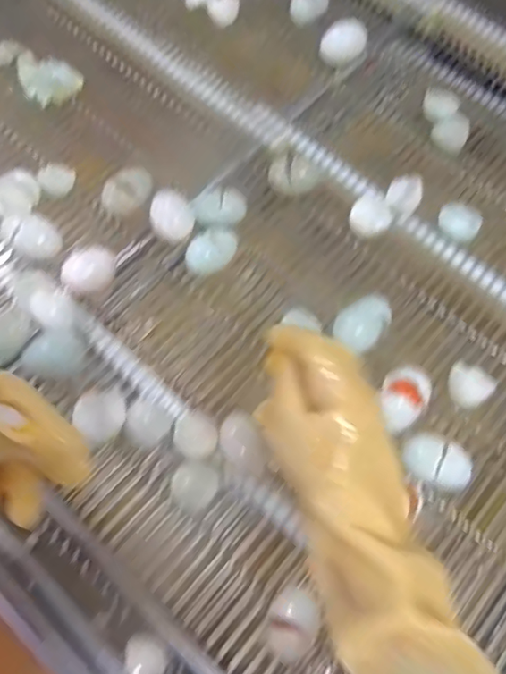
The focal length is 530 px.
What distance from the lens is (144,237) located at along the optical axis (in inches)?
23.42

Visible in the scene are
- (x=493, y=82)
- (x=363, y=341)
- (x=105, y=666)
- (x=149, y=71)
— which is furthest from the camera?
(x=149, y=71)

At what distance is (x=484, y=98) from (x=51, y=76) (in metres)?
0.54

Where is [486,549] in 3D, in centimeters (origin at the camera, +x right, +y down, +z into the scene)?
(20.9, 18.9, 47.7)

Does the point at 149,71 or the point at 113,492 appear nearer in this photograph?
the point at 113,492

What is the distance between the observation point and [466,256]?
0.59 meters

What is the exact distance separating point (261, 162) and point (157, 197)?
14.5 cm

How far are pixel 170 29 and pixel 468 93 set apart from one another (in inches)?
18.92

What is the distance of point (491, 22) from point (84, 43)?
61.0 cm

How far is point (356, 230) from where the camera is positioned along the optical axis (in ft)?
1.93

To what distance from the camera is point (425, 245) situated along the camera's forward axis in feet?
1.97

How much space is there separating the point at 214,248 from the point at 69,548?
313 millimetres

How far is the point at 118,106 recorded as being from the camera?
95.4 centimetres

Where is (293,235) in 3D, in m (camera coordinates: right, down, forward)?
(0.047, -0.116, 0.614)

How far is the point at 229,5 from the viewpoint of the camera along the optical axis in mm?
694

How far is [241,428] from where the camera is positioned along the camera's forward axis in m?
0.48

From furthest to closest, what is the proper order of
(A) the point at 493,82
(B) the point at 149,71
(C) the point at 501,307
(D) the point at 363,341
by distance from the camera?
1. (B) the point at 149,71
2. (A) the point at 493,82
3. (C) the point at 501,307
4. (D) the point at 363,341

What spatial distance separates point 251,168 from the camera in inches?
25.06

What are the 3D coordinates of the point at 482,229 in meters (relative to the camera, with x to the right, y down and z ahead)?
(0.252, -0.118, 0.588)

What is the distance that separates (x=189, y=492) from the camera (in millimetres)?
480

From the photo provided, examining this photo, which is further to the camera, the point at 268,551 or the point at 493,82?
the point at 493,82

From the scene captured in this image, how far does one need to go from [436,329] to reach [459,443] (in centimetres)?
12.6

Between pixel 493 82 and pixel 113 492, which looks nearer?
pixel 113 492
